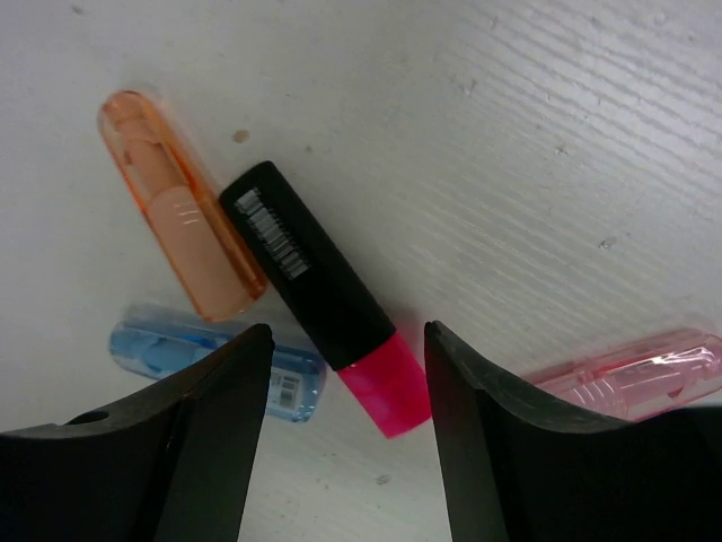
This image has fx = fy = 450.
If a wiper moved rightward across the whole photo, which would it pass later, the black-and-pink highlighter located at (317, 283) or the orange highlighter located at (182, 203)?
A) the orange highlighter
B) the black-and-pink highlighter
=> B
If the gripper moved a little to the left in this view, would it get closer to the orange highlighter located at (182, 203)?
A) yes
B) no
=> A
